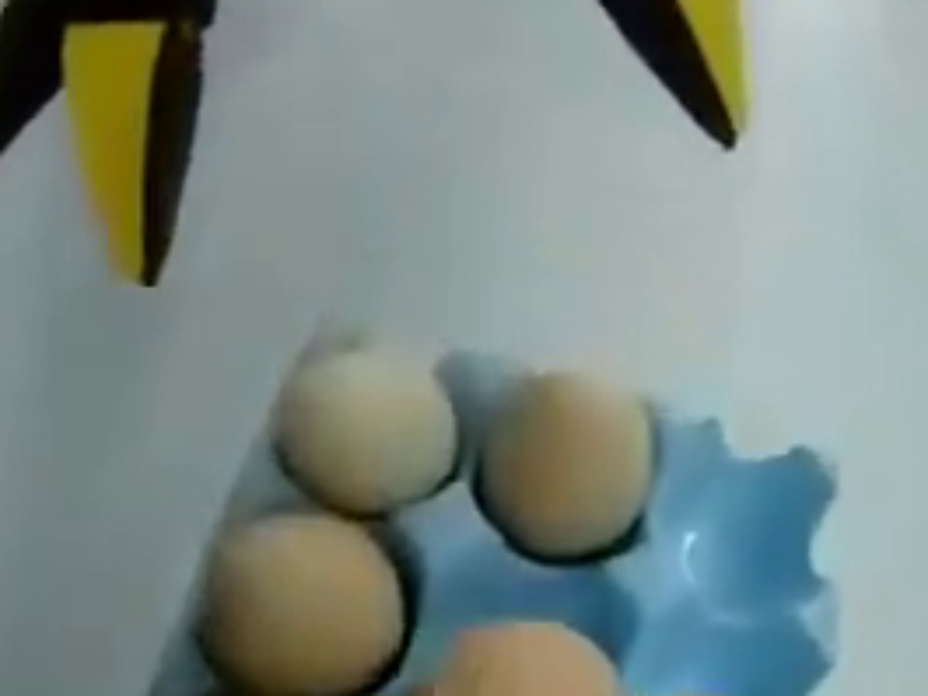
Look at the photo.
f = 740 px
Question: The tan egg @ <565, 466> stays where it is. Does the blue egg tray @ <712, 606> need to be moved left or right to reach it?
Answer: left

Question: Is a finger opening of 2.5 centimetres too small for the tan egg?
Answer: yes

